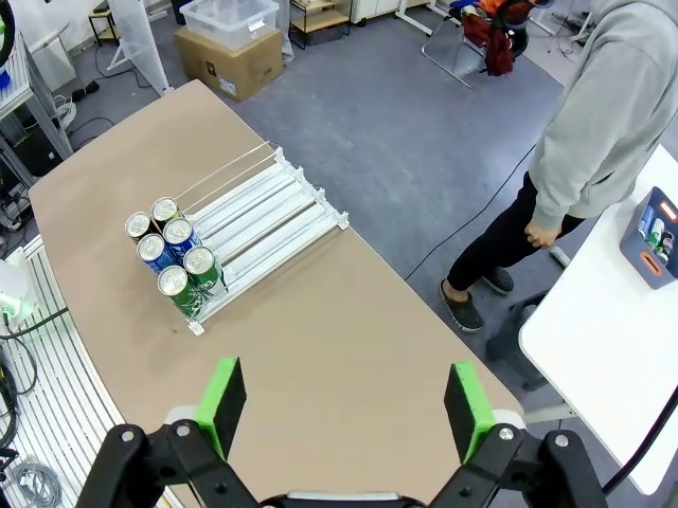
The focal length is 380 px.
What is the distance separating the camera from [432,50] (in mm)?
2489

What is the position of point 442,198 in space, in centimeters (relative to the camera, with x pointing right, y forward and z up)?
(54.3, 191.7, 34.3)

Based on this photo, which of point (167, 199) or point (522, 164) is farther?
point (522, 164)

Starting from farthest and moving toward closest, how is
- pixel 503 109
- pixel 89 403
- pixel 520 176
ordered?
pixel 503 109 → pixel 520 176 → pixel 89 403

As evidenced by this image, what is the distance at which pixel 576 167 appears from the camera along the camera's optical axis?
2.212ft

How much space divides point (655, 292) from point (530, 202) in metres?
0.456

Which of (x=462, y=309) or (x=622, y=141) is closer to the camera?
(x=622, y=141)

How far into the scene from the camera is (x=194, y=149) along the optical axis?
0.861 metres

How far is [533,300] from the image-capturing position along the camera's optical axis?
1.583 m

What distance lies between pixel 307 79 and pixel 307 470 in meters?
2.243

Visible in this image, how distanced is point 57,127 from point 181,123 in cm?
175.6

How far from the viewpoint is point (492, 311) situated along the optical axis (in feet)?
5.582

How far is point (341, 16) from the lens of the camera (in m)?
2.313

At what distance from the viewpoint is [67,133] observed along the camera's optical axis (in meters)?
2.021

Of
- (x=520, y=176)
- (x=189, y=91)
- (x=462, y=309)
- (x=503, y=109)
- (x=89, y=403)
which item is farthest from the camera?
(x=503, y=109)

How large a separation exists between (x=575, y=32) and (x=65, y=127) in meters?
4.873

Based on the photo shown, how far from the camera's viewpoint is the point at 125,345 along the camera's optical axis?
658 millimetres

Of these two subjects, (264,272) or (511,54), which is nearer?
(264,272)

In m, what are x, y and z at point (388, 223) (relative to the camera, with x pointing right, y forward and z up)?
(0.244, 1.837, 0.196)

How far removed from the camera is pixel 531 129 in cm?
221.9

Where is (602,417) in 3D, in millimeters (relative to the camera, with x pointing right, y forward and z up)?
(575, 639, -334)

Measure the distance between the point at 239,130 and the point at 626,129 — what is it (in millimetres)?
886

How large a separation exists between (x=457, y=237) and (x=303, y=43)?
1718mm
